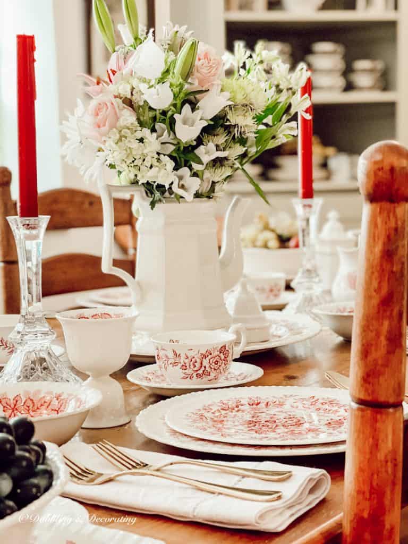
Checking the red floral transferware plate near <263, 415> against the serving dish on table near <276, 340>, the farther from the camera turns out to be the serving dish on table.
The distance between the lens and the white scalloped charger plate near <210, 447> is four feet.
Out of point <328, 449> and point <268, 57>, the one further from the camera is point <268, 57>.
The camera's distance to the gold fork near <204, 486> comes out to four feet.
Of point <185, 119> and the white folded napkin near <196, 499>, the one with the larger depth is point <185, 119>.
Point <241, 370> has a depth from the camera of six feet.
